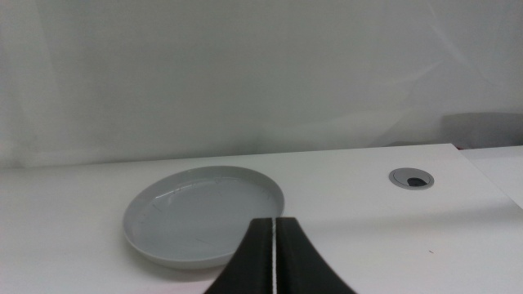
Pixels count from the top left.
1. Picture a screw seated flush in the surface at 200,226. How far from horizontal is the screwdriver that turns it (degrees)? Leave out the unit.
88
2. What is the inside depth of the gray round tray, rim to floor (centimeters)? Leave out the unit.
1.4
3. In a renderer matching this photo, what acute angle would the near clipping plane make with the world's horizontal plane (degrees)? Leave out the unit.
66
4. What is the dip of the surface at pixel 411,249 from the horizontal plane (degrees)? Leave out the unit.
0
